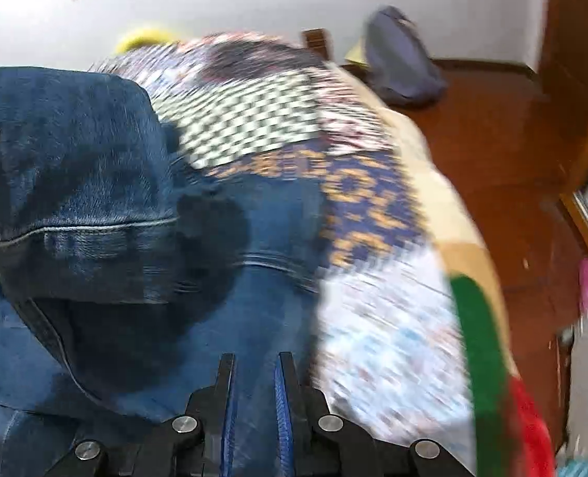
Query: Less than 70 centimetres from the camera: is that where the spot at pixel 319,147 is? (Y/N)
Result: Y
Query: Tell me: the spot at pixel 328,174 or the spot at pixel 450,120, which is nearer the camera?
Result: spot at pixel 328,174
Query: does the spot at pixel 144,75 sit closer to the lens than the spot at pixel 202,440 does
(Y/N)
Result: N
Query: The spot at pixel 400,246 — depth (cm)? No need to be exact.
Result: 23
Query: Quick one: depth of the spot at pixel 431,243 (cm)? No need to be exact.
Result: 22
